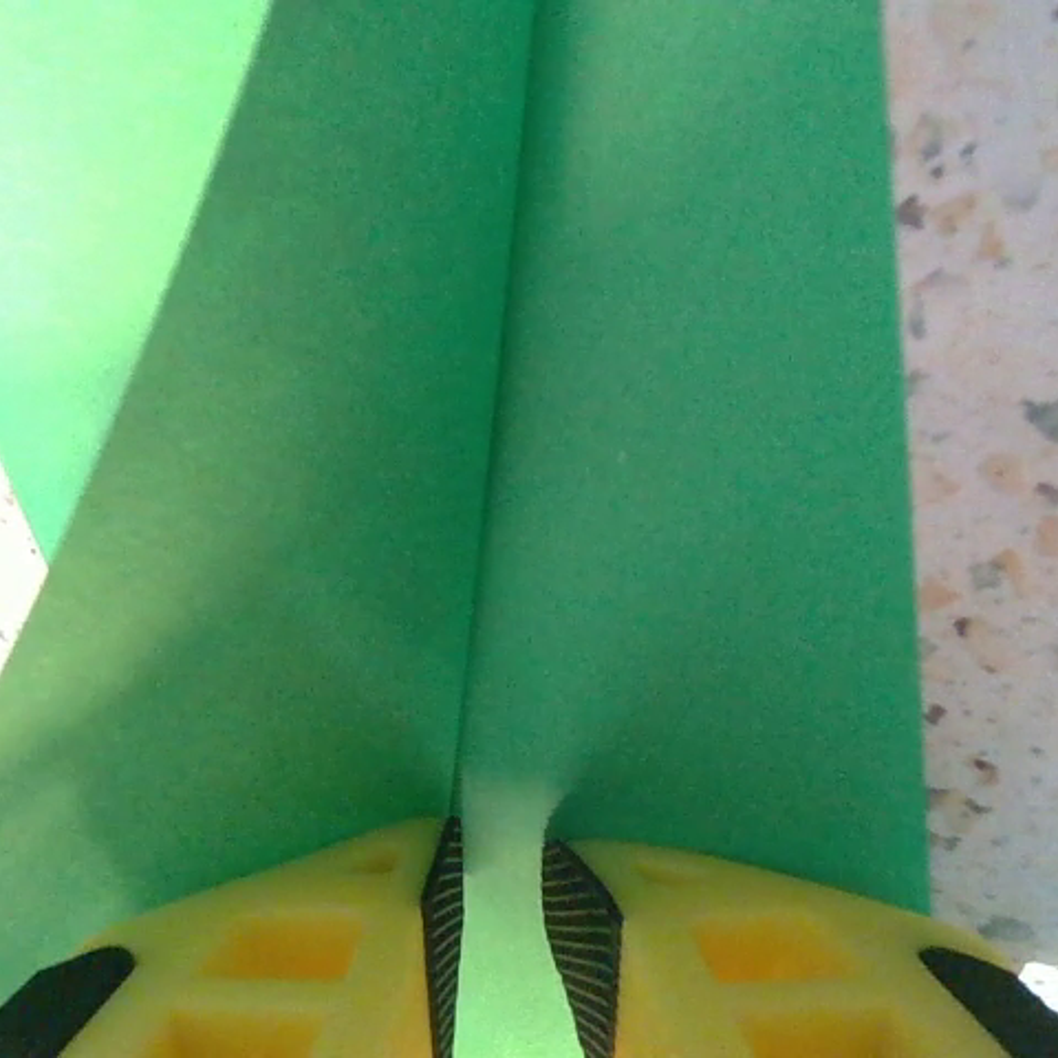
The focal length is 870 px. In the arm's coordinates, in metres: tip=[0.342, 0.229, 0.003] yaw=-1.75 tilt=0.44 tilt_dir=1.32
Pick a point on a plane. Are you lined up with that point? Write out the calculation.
Plane: pixel (684, 441)
Where the gripper would land: (523, 858)
Gap right in the image ≈ 0.015 m
Gap up in the image ≈ 0.050 m
Image right, in the arm's axes = (cos(yaw), sin(yaw)) = (cos(-1.75), sin(-1.75)) = (-0.178, -0.984)
Image up, in the arm's axes = (-sin(yaw), cos(yaw)) = (0.984, -0.178)
Move = gap right × image right + gap up × image up = 0.015 × (-0.178, -0.984) + 0.050 × (0.984, -0.178) = (0.047, -0.024) m
Target = tip + move = (0.342, 0.229) + (0.047, -0.024) = (0.389, 0.205) m
Length of the move = √(0.047² + (-0.024)²) = 0.053 m
Lined up (within 0.02 m)? 0.053 ≥ 0.02, so no
